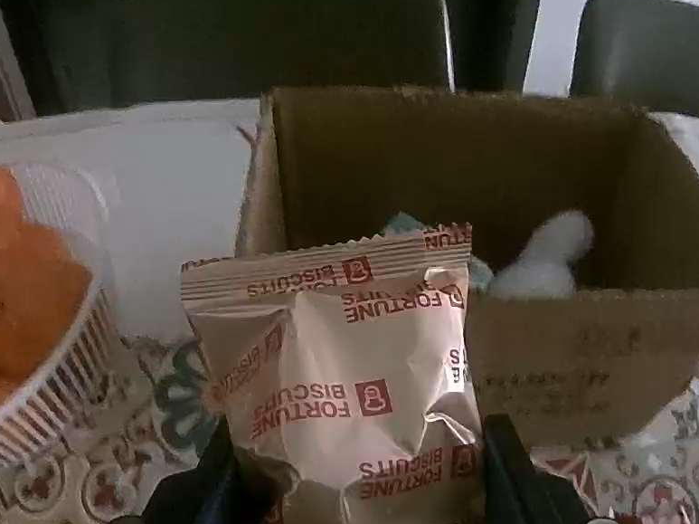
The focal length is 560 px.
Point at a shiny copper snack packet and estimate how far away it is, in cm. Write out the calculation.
Position in the image: (333, 351)
Opposite edges: (229, 422), (473, 395)
Span in pixels = √((473 − 229)² + (422 − 395)²) = 245 px
True span ≈ 4.7 cm
Distance = focal length × true span / span in pixels = 560 × 4.7 / 245 = 10.7 cm
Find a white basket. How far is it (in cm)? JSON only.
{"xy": [26, 424], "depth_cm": 27.8}
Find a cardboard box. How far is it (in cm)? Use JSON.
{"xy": [594, 364], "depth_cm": 23.9}
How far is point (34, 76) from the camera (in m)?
1.420
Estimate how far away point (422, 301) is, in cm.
11.2
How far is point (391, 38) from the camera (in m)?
0.529
